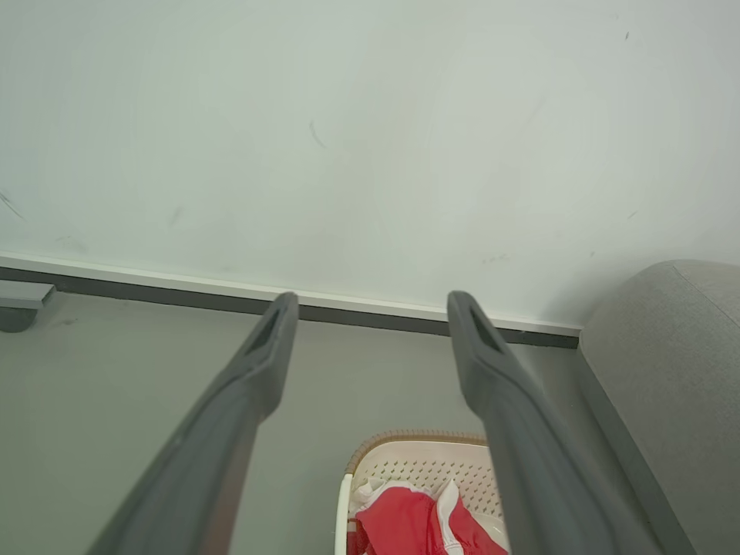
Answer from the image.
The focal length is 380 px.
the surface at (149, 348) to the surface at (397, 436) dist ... 42.0 centimeters
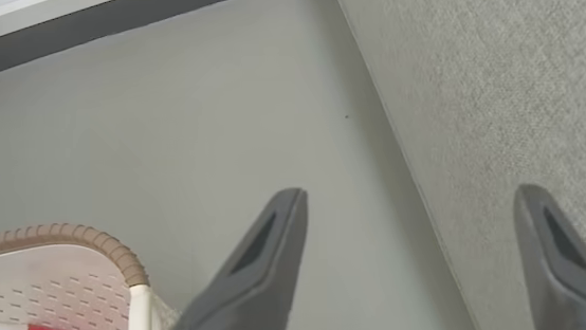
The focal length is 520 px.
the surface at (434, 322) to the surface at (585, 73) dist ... 29.1 centimeters
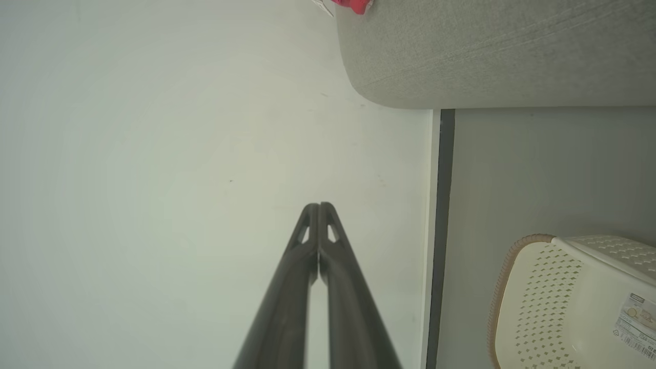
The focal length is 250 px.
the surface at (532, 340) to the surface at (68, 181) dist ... 95.4 centimeters
